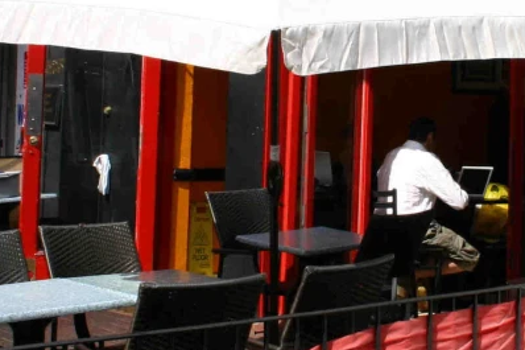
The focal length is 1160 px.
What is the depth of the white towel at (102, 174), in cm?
932.8
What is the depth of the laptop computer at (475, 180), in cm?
800.8
